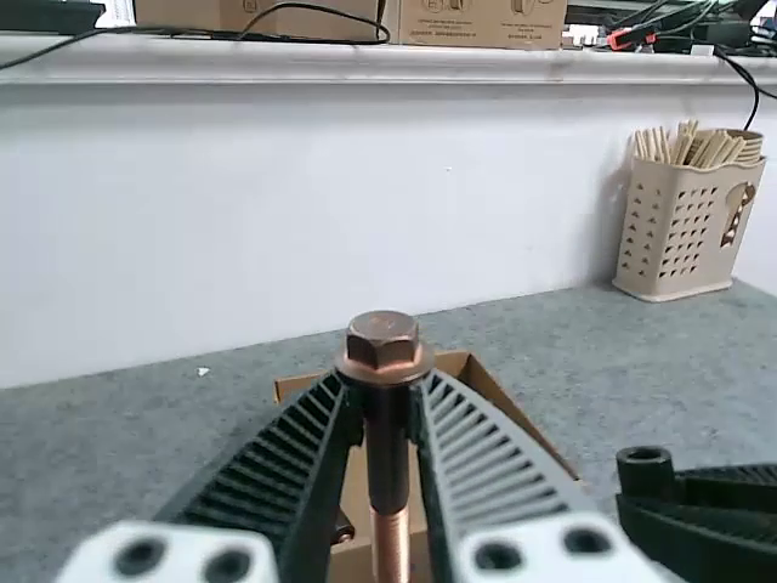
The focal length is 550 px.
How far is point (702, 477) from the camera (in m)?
0.20
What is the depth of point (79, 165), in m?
0.42
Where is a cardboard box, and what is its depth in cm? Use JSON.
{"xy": [441, 23], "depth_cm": 50.4}
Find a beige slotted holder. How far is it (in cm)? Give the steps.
Position in the image: (684, 209)
Edges: (676, 298), (697, 169)
Apparent size = sqrt((697 - 676)^2 + (298 - 169)^2) = 131 px
True size: about 15.6 cm
Distance = focal length * true size / apparent size = 550 * 15.6 / 131 = 65.5 cm
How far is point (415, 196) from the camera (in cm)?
55.9
